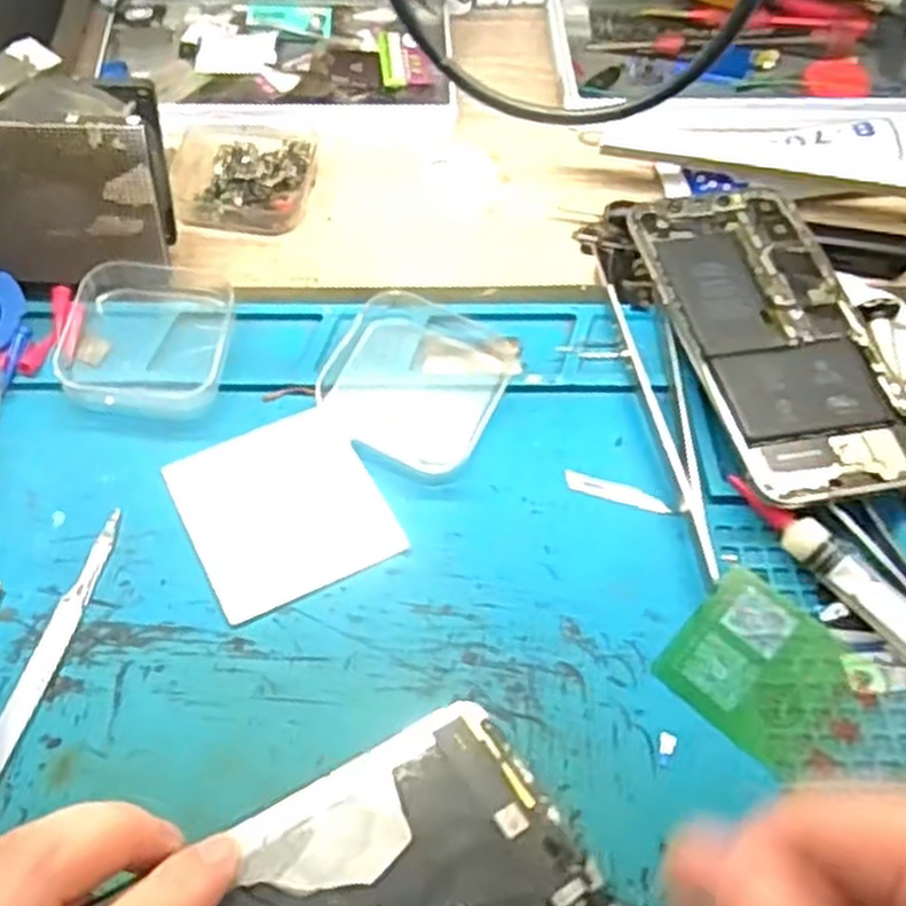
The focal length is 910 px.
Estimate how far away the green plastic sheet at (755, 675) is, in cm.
29.4
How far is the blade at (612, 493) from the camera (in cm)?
33.4
